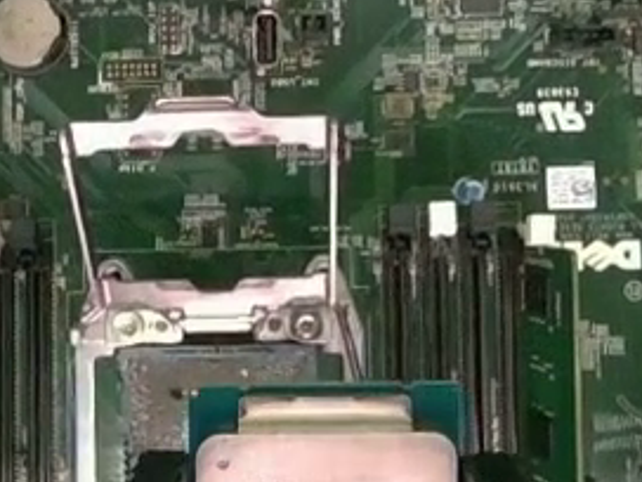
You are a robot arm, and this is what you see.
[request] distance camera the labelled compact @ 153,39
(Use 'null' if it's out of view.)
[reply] null
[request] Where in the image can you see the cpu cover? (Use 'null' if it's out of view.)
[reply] 208,168
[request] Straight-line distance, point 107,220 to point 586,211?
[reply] Close to 0.127 m.
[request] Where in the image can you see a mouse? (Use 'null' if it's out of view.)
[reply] null
